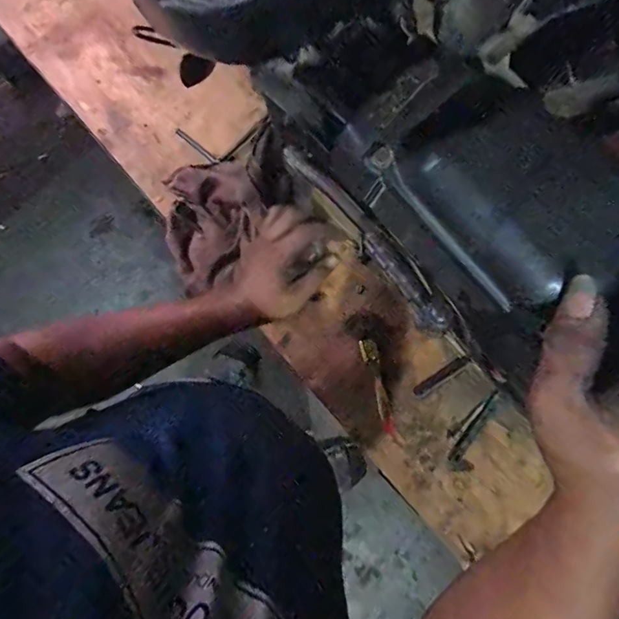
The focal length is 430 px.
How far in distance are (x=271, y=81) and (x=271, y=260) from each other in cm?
16.4

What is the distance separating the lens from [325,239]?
1.380ft

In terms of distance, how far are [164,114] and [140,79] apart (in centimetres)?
7.6

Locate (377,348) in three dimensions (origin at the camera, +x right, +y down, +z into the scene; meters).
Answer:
(0.093, 0.052, 0.608)

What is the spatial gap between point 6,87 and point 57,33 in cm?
80.6

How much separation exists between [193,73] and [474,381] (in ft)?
1.653

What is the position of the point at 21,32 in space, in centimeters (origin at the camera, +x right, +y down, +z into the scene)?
(-49.4, -47.4, 68.3)

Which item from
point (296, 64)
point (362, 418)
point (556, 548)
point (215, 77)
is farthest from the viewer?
point (215, 77)

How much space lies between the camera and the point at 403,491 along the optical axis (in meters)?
0.574

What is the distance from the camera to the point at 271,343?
629mm

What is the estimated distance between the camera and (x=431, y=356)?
599 mm

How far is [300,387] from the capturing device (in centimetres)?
61.1

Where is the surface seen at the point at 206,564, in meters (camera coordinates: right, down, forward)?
(-0.055, 0.134, 0.237)

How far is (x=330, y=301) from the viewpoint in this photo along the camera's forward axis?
62.3 cm

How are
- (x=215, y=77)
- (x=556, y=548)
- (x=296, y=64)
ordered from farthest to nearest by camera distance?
(x=215, y=77) > (x=296, y=64) > (x=556, y=548)

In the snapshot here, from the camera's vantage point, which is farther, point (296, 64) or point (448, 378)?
point (448, 378)

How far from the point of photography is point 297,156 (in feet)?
1.166

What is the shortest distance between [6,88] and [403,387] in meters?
1.532

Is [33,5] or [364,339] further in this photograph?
[33,5]

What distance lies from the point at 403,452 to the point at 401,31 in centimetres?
48.5

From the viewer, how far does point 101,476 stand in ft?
0.749

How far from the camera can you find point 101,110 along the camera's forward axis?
677 millimetres
